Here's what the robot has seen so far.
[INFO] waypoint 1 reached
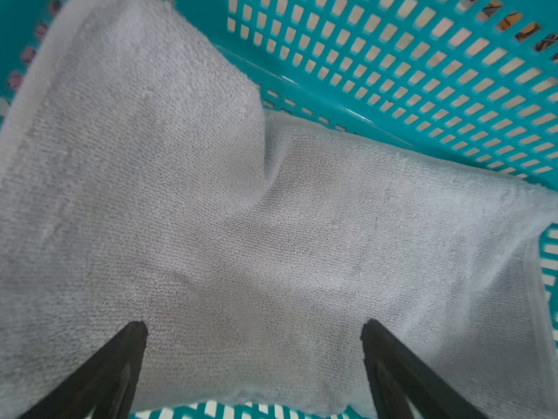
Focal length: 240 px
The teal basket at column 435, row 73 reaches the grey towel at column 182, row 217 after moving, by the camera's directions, 0.15 metres to the left, 0.08 metres down and 0.00 metres back.
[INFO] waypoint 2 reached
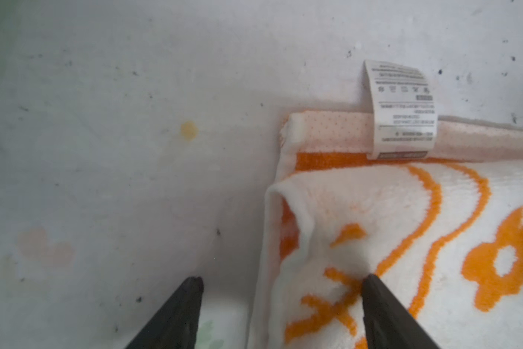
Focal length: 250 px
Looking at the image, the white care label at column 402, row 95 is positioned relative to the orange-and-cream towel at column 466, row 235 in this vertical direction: up.
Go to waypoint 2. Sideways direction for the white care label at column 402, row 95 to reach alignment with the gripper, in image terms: left.
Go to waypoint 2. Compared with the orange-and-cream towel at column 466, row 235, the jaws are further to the left in the image.
